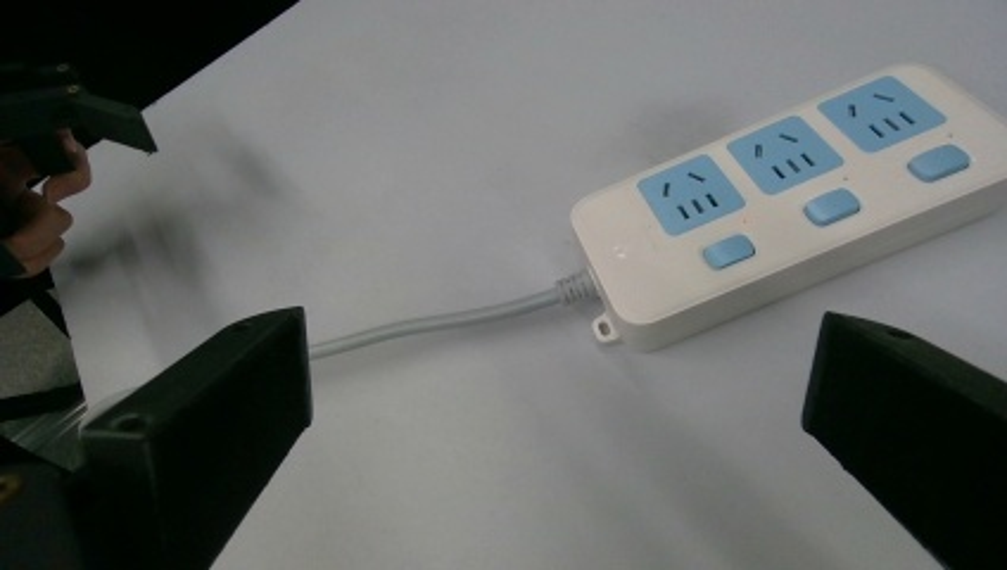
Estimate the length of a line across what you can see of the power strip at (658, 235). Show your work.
Physical size: about 7.3 cm
Endpoints: (634, 175), (698, 332)
Size in pixels = sqrt((698 - 634)^2 + (332 - 175)^2) = 170 px
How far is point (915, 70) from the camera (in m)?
0.21
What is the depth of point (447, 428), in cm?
22.9
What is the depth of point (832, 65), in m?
0.26
